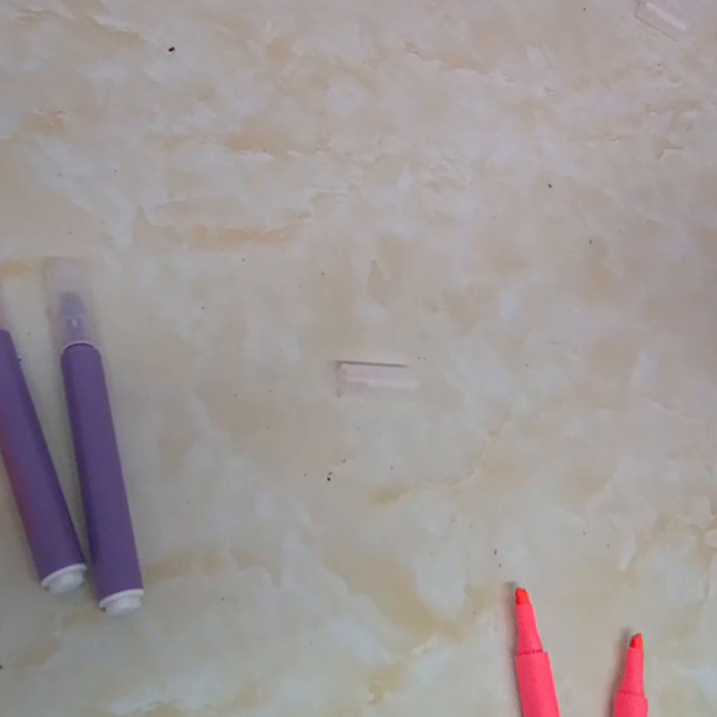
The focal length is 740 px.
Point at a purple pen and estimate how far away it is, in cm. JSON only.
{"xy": [115, 561], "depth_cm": 27.2}
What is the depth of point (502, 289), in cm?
39.8
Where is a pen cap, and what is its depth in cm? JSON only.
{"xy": [63, 270], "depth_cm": 31.6}
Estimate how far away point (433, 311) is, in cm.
37.8
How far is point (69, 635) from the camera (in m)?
0.27
